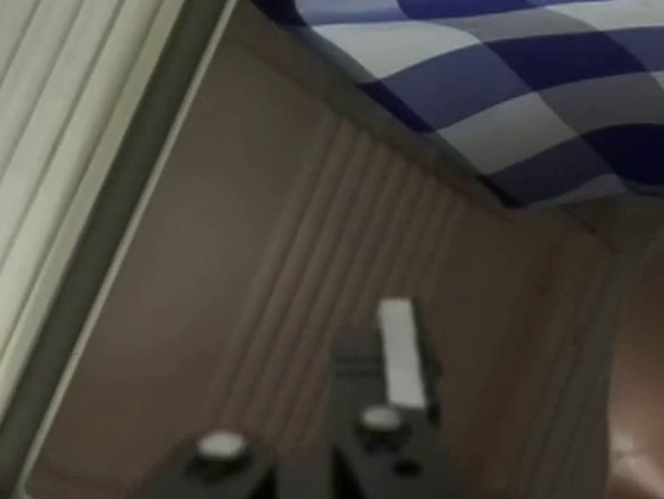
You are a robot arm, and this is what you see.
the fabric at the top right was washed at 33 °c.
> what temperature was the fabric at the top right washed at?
33 °c
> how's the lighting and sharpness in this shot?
dim and a bit blurry
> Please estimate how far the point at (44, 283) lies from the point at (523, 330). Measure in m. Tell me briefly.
About 0.257 meters.
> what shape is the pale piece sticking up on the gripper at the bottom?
rectangular
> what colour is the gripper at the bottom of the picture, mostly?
it's mostly dark grey or black.
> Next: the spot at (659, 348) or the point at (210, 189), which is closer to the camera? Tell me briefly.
The spot at (659, 348) is nearer.
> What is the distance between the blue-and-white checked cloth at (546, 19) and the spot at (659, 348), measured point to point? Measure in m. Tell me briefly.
Best guess: 0.164 meters.
